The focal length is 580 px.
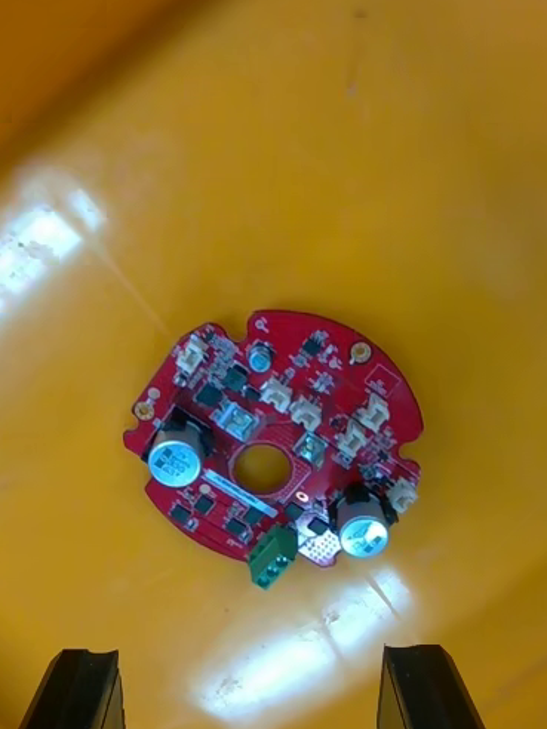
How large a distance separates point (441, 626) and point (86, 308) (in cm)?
17.3

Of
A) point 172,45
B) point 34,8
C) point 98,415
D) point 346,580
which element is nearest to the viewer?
point 34,8

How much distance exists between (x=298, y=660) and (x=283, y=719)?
0.029 m

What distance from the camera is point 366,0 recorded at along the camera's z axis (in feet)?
0.553

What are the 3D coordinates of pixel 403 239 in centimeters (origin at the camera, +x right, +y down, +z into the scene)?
(4.0, -3.9, 18.4)

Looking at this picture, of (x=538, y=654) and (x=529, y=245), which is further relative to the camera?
(x=538, y=654)

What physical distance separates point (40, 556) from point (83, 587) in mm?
19

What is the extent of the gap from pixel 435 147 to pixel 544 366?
0.081 metres

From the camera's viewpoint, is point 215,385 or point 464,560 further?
point 464,560

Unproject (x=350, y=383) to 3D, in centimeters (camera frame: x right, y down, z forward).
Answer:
(2.3, 0.6, 17.8)

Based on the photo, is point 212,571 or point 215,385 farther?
point 212,571

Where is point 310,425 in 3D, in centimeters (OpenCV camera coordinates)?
(1.1, 1.9, 17.6)

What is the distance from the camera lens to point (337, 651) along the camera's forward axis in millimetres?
217

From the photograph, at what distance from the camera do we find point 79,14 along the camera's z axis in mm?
152

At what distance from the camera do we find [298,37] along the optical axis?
0.169 metres

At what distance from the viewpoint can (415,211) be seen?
0.599ft

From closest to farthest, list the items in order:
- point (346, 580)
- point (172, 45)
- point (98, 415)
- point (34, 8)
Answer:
point (34, 8) < point (172, 45) < point (98, 415) < point (346, 580)

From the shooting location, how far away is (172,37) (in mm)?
165

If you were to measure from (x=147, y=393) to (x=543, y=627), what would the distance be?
17.8 cm

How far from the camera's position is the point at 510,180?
0.183m

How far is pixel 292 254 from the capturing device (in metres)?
0.182

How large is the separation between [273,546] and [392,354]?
0.074 meters

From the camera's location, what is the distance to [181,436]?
0.560 feet
